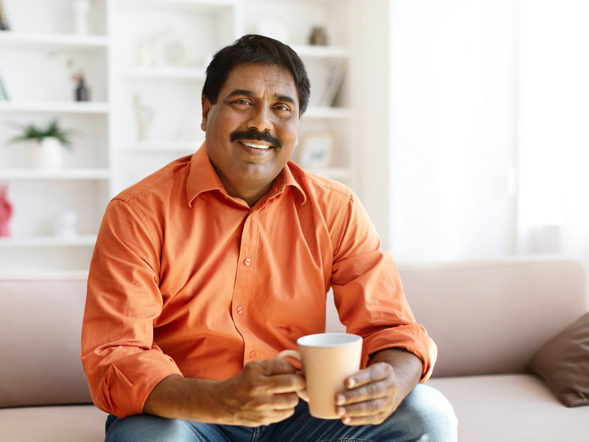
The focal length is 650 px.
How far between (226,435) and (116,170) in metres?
2.67

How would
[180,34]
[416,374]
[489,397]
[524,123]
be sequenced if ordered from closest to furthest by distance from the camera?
[416,374], [489,397], [524,123], [180,34]

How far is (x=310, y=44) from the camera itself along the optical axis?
4217mm

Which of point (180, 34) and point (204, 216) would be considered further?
point (180, 34)

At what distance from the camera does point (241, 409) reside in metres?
1.01

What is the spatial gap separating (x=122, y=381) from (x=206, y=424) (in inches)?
7.8

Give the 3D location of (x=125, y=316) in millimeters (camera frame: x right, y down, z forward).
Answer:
(-310, 174, 1190)

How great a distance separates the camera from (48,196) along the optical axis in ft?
12.4

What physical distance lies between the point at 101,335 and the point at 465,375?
1.12 meters

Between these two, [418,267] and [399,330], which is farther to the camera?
[418,267]

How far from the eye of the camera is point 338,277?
1.45 metres

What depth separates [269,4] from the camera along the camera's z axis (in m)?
4.20

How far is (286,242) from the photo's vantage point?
1438 millimetres

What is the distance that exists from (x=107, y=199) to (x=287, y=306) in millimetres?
2497

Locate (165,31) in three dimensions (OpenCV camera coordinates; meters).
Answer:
(-0.76, -1.12, 3.86)

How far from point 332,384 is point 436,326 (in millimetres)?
950

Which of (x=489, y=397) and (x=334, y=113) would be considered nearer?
(x=489, y=397)

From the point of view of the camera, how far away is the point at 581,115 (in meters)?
2.88

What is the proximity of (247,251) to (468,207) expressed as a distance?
2475mm

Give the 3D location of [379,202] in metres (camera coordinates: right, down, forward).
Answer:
(0.50, -0.11, 3.88)

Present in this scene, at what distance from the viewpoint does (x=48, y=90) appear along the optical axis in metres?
3.74

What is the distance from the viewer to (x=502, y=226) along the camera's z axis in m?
3.50

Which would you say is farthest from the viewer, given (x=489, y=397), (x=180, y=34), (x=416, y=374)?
(x=180, y=34)
